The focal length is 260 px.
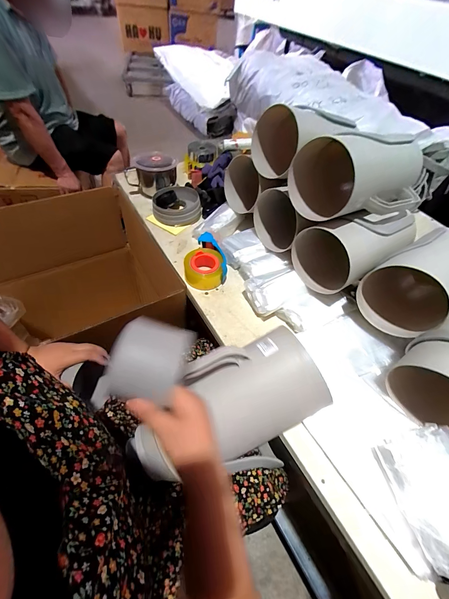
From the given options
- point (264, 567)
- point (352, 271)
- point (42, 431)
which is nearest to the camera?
point (42, 431)

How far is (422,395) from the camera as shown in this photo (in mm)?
502

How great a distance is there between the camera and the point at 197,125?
232.8cm

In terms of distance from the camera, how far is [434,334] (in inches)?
18.89

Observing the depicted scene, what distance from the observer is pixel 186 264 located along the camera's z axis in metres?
0.664

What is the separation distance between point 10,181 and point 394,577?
189.3cm

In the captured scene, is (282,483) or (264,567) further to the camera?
(264,567)

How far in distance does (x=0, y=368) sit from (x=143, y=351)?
5.16 inches

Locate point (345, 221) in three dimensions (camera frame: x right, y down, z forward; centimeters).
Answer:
(25.7, -16.8, 57.5)

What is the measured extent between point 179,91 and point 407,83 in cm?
170.0

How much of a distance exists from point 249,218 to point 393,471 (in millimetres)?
674

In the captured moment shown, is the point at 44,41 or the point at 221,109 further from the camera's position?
the point at 221,109

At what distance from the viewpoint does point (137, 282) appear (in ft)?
3.890

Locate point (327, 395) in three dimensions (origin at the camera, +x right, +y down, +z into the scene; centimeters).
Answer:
(16.7, 15.6, 43.2)

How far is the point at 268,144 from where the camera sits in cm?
71.9

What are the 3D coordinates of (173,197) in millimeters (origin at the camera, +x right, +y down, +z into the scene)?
(-166, -330, 852)

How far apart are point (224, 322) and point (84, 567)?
1.591 feet

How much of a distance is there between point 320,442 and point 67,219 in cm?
103.4

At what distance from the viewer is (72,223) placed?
95.4cm

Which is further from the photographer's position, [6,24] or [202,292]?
[6,24]

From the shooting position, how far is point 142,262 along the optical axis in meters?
1.114

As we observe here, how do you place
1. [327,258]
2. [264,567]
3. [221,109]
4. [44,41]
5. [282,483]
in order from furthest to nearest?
1. [221,109]
2. [44,41]
3. [264,567]
4. [327,258]
5. [282,483]

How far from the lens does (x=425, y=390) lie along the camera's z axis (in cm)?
49.7
